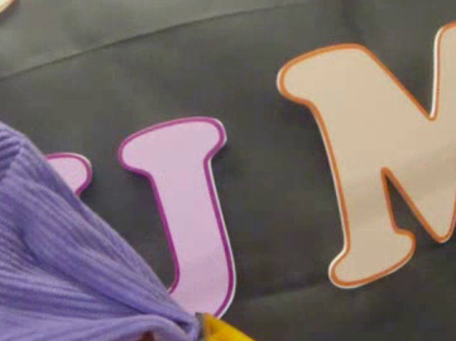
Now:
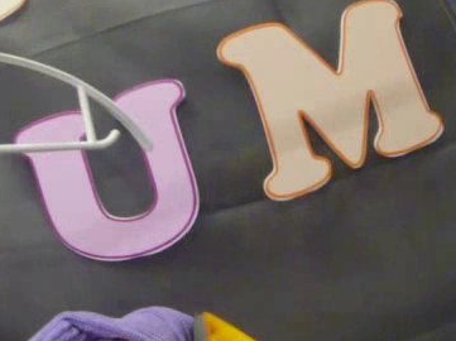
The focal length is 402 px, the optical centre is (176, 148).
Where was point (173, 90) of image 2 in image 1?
[210, 132]
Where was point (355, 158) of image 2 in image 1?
[443, 230]
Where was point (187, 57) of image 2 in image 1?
[227, 86]
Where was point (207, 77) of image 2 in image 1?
[255, 116]
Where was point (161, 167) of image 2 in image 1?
[186, 236]
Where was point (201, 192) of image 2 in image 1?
[239, 272]
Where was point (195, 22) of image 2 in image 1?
[238, 37]
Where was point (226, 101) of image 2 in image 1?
[282, 150]
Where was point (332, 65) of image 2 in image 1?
[424, 104]
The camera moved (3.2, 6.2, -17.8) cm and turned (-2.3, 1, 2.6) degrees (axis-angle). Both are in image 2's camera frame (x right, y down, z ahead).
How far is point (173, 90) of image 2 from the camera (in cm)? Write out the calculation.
In image 1: (210, 132)
Lens distortion: too large to triangulate
Depth by eye ≈ 61.2 cm
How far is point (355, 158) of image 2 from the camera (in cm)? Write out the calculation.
In image 1: (443, 230)
Lens distortion: too large to triangulate
Depth by eye ≈ 56.1 cm
